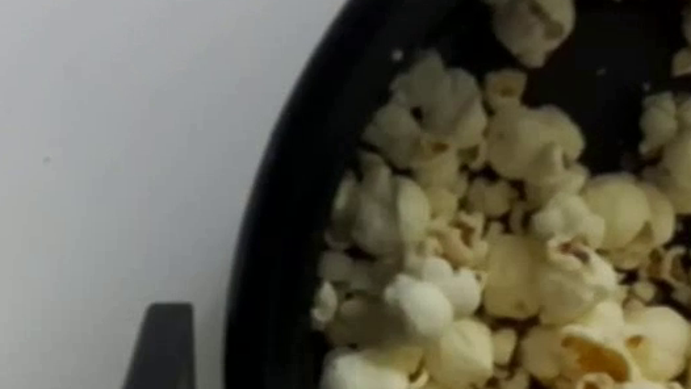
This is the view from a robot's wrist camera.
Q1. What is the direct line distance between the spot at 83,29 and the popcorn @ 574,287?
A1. 0.10 metres

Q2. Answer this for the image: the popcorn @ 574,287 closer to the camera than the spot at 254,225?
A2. no

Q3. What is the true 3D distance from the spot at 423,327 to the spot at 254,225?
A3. 0.04 metres

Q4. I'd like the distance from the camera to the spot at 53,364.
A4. 0.18 metres

